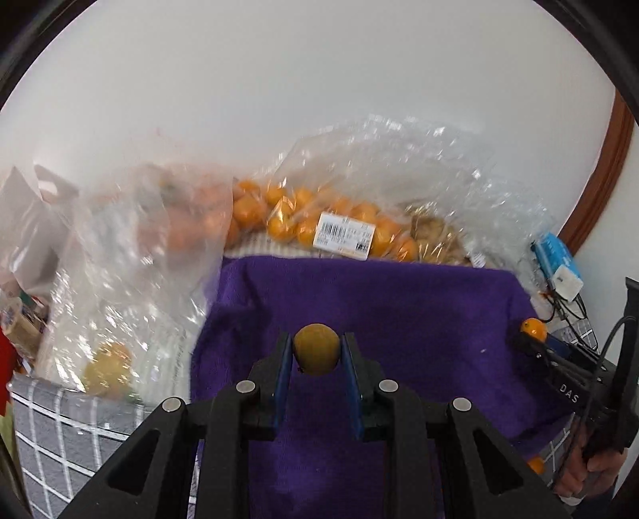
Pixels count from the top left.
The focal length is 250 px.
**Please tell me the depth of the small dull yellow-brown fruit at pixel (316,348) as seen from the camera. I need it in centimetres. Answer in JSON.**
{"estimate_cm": 11.0}

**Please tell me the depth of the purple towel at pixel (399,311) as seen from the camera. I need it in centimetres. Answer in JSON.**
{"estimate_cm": 21.5}

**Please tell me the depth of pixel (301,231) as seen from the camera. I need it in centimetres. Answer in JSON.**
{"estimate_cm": 24.5}

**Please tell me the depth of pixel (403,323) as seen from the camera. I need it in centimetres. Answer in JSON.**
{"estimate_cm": 20.8}

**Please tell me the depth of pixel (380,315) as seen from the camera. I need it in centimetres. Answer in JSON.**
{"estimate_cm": 20.9}

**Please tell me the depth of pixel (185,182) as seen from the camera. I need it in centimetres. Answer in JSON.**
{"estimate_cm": 20.3}

